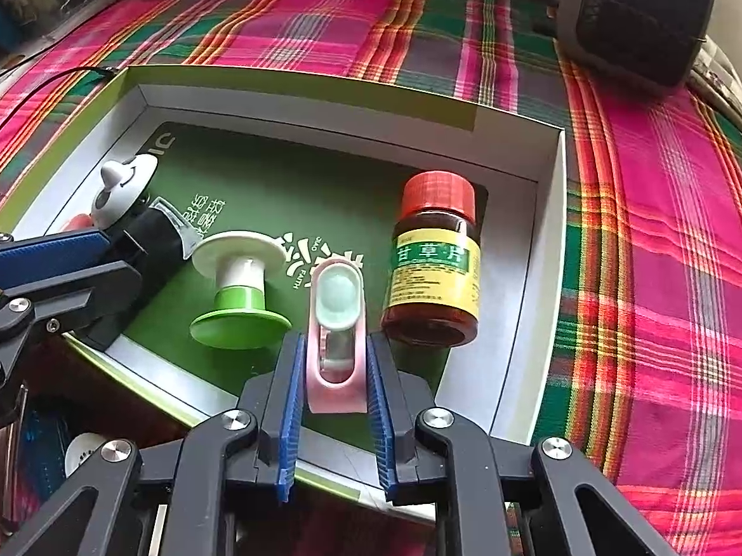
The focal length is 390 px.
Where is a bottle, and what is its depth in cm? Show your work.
Pixel: (437, 234)
Edge pixels: (391, 256), (480, 261)
Apparent size = √((480 - 391)² + (261 - 256)²) = 89 px
Real size ≈ 2.9 cm
Depth = focal length × real size / apparent size = 390 × 2.9 / 89 = 12.7 cm
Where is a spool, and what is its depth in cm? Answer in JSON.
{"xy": [239, 259], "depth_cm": 12.8}
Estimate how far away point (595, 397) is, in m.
0.115
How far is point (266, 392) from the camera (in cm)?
9.1
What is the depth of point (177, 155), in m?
0.197
